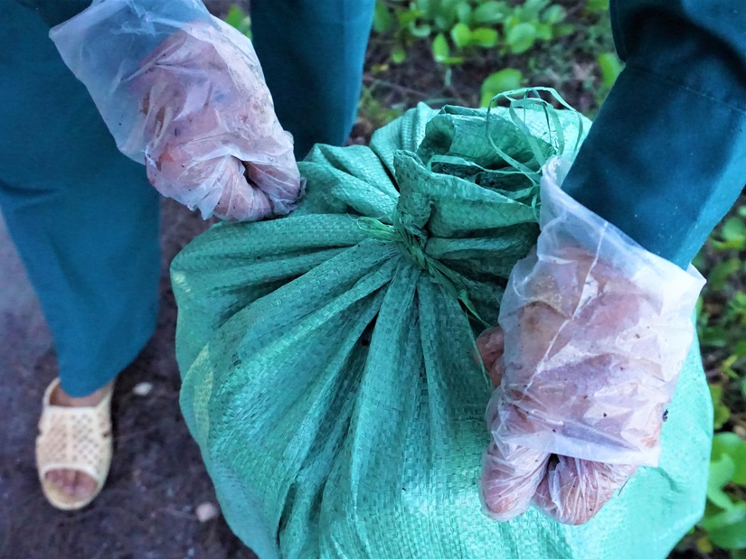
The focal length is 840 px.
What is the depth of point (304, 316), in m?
0.649
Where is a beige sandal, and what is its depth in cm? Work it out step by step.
Position in the image: (73, 445)
Endpoints: (60, 379), (65, 509)
Apparent size = √((65 − 60)² + (509 − 379)²) = 130 px
Actual size ≈ 14.2 cm
Distance = focal length × actual size ÷ apparent size = 840 × 14.2 ÷ 130 = 91.8 cm
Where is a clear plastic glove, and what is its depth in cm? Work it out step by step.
Position in the image: (581, 362)
Endpoints: (552, 514), (609, 224)
Apparent size = √((609 − 552)² + (514 − 224)²) = 296 px
Actual size ≈ 18.1 cm
Distance = focal length × actual size ÷ apparent size = 840 × 18.1 ÷ 296 = 51.4 cm
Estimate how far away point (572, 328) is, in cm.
50.7
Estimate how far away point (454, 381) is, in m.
0.614
